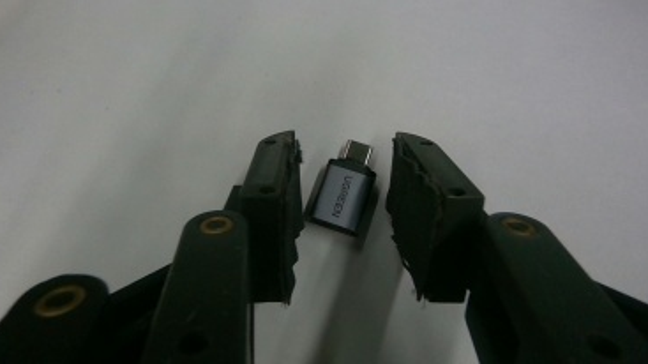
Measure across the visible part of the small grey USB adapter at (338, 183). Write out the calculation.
Actual span: about 1.5 cm
Opposite edges: (320, 176), (370, 195)
Apparent span = sqrt((370 - 320)^2 + (195 - 176)^2) = 53 px
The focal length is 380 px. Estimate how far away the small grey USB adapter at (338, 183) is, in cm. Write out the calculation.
Distance from the camera = focal length * actual span / apparent span = 380 * 1.5 / 53 = 10.8 cm
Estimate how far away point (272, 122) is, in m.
0.123
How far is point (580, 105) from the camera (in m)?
0.122
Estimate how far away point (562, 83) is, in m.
0.126
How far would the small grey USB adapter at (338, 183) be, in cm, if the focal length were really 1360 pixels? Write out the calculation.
Distance from the camera = focal length * actual span / apparent span = 1360 * 1.5 / 53 = 38.5 cm
